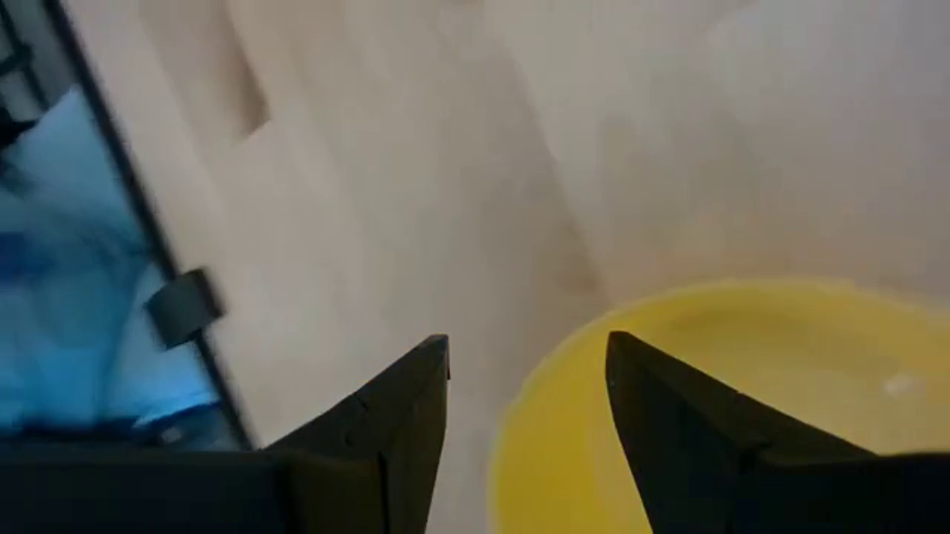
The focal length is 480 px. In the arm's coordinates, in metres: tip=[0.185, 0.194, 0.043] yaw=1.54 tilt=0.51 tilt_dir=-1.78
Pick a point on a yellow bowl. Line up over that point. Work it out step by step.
Yellow bowl: pixel (829, 349)
Where the gripper would land: (576, 302)
Gap right in the image ≈ 0.062 m
Gap up in the image ≈ -0.002 m
Image right, in the arm's axes = (cos(yaw), sin(yaw)) = (cos(1.54), sin(1.54)) = (0.031, 1.000)
Image up, in the arm's axes = (-sin(yaw), cos(yaw)) = (-1.000, 0.031)
Move = gap right × image right + gap up × image up = 0.062 × (0.031, 1.000) + (-0.002) × (-1.000, 0.031) = (0.004, 0.062) m
New position = tip + move = (0.185, 0.194) + (0.004, 0.062) = (0.189, 0.256) m
Length of the move = √(0.004² + 0.062²) = 0.062 m
Lined up to begin with (within 0.02 m)? 0.062 ≥ 0.02, so no
